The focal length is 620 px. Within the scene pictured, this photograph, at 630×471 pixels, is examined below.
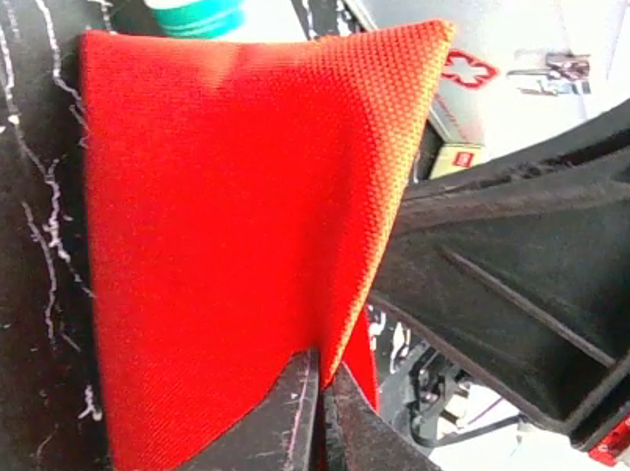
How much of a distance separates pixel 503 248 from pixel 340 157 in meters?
0.044

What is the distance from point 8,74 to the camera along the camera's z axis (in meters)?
0.187

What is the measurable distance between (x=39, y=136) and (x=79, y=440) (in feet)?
0.364

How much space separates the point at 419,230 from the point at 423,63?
0.041 meters

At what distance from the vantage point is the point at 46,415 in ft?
0.695

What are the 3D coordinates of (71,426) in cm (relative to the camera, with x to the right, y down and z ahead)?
(-9.0, 7.0, 22.1)

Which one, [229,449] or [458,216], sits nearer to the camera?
[229,449]

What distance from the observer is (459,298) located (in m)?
0.152

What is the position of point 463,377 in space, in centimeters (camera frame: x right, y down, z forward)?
(13.5, 13.0, 54.8)

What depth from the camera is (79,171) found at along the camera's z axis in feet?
0.692

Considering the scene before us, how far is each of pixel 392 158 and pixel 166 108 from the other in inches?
2.90

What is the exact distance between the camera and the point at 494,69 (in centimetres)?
33.9

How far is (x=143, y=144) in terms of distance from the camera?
0.575ft

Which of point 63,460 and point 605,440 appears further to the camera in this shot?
point 63,460

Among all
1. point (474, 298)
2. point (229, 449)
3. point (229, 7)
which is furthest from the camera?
point (229, 7)

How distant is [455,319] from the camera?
0.506 feet

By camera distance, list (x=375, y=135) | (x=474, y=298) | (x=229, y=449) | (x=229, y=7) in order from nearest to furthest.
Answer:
1. (x=229, y=449)
2. (x=375, y=135)
3. (x=474, y=298)
4. (x=229, y=7)

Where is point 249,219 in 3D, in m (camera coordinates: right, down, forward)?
(-0.016, -0.004, 0.152)

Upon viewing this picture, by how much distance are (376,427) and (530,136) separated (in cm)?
34.4

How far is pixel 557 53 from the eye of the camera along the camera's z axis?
12.00 inches

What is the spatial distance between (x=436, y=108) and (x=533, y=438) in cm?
58.9

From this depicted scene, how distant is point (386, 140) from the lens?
12.6 centimetres
